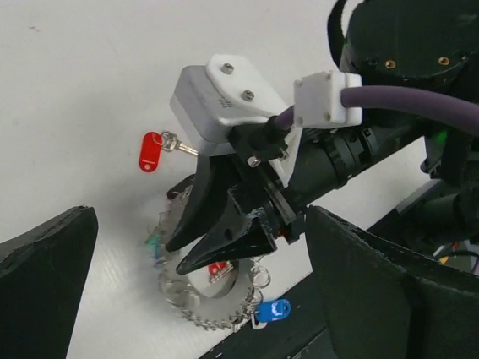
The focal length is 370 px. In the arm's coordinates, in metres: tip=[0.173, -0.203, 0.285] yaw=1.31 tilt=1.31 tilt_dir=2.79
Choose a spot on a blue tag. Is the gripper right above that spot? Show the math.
Blue tag: pixel (273, 310)
Where the gripper would land: (122, 284)
Gap right in the picture ≈ 0.166 m
Gap up in the picture ≈ -0.022 m
Picture right, in the arm's axes = (cos(yaw), sin(yaw)) = (cos(1.31), sin(1.31)) = (0.258, 0.966)
Picture up, in the arm's axes = (-sin(yaw), cos(yaw)) = (-0.966, 0.258)
Move = gap right * picture right + gap up * picture up = 0.166 * (0.258, 0.966) + (-0.022) * (-0.966, 0.258) = (0.064, 0.155) m
Goal = tip + move = (0.173, -0.203) + (0.064, 0.155) = (0.237, -0.048) m
Length of the move = sqrt(0.064^2 + 0.155^2) = 0.168 m
Lined up (within 0.02 m)? 0.168 >= 0.02, so no
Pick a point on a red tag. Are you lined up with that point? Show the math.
Red tag: pixel (151, 148)
Where the gripper would land: (122, 284)
Gap right in the picture ≈ 0.017 m
Gap up in the picture ≈ 0.149 m
Picture right, in the arm's axes = (cos(yaw), sin(yaw)) = (cos(1.31), sin(1.31)) = (0.258, 0.966)
Picture up, in the arm's axes = (-sin(yaw), cos(yaw)) = (-0.966, 0.258)
Move = gap right * picture right + gap up * picture up = 0.017 * (0.258, 0.966) + 0.149 * (-0.966, 0.258) = (-0.140, 0.055) m
Goal = tip + move = (0.173, -0.203) + (-0.140, 0.055) = (0.033, -0.148) m
Length of the move = sqrt((-0.140)^2 + 0.055^2) = 0.150 m
Lined up (within 0.02 m)? 0.150 >= 0.02, so no
